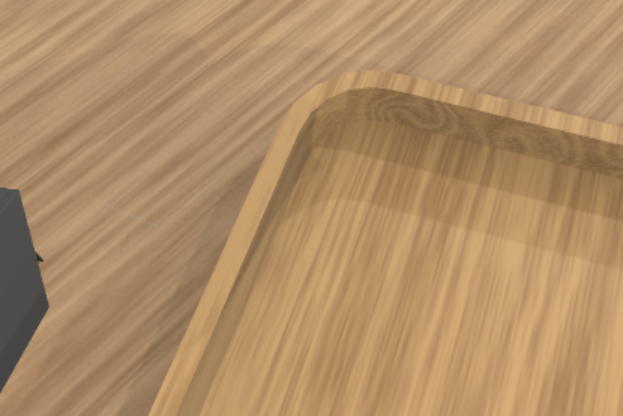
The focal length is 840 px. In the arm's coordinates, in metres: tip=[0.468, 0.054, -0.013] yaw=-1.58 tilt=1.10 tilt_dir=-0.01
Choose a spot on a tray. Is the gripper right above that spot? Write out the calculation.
Tray: pixel (445, 326)
Going straight down, the gripper lands at: (355, 366)
Offset right in the picture ≈ 0.018 m
Offset up in the picture ≈ 0.008 m
Picture right, in the arm's axes = (cos(yaw), sin(yaw)) = (cos(-1.58), sin(-1.58)) = (-0.009, -1.000)
Picture up, in the arm's axes = (-sin(yaw), cos(yaw)) = (1.000, -0.009)
Move = offset right * picture right + offset up * picture up = 0.018 * (-0.009, -1.000) + 0.008 * (1.000, -0.009) = (0.008, -0.018) m
New position = tip + move = (0.468, 0.054) + (0.008, -0.018) = (0.476, 0.036) m
Length of the move = sqrt(0.008^2 + (-0.018)^2) = 0.01970 m
Lined up (within 0.02 m)? 0.01970 < 0.02, so yes
